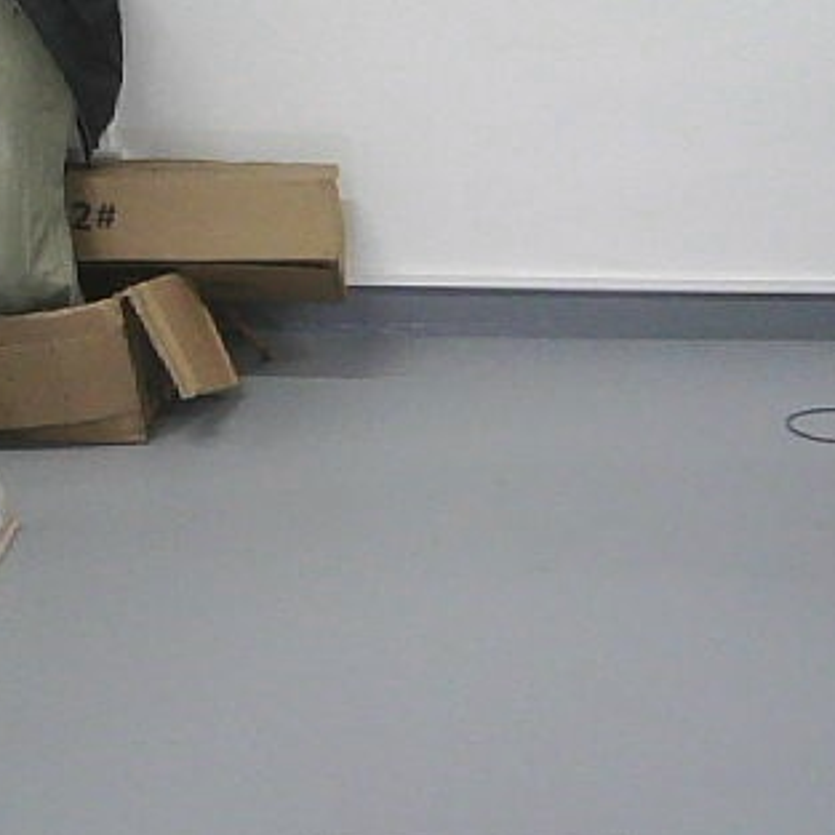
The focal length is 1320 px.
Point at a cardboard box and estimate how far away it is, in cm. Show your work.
Location: (252, 230)
Endpoints: (206, 164), (206, 297)
Size in the image = 297 - 164 = 133 px
Physical size ≈ 24.0 cm
Depth = focal length · physical size / size in the image = 1320 · 24.0 / 133 = 238.2 cm
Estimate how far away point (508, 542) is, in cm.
206.1
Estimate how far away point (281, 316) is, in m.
2.797
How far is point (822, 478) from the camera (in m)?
2.285
